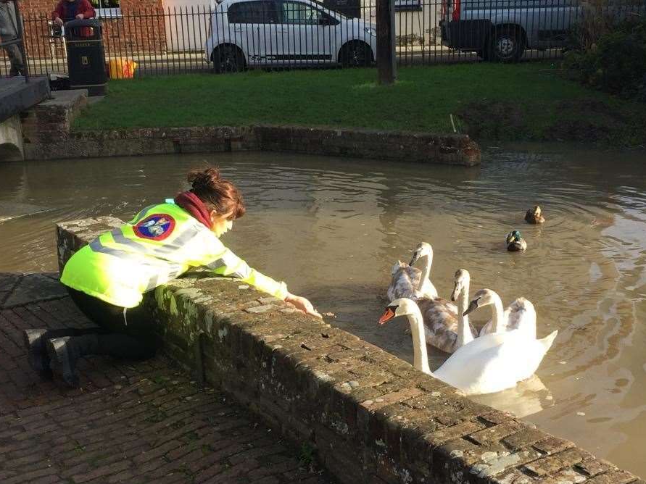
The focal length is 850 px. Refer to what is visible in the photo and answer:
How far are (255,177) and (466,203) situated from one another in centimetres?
306

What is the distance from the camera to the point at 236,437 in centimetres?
413

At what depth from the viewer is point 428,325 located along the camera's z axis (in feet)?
21.3

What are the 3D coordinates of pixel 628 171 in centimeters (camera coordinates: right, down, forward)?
(407, -94, 1140)

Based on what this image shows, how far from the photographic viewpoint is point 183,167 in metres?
12.3

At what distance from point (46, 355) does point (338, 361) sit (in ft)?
6.20

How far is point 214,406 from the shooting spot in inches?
176

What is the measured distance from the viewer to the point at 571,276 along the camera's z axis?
7500 millimetres

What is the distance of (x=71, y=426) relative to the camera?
434cm

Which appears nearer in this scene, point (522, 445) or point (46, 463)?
point (522, 445)

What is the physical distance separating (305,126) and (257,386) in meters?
9.35

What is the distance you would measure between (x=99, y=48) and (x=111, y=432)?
40.4 feet

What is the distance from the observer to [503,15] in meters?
18.5

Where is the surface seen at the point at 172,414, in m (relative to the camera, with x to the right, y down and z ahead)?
(-0.78, 0.90, 4.39)

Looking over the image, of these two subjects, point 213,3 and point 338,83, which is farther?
point 213,3

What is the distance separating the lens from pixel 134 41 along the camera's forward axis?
25.0 meters

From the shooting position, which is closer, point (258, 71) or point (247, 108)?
point (247, 108)

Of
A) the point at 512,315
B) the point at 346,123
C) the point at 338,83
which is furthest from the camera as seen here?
the point at 338,83

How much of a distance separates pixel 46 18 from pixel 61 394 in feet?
65.3

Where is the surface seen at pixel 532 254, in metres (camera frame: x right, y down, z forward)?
(2.00, 0.12, 8.14)

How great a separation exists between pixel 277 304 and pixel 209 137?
29.9 ft

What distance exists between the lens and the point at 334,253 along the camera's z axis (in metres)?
8.23

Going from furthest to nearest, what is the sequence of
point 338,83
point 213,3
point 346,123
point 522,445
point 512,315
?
point 213,3 → point 338,83 → point 346,123 → point 512,315 → point 522,445
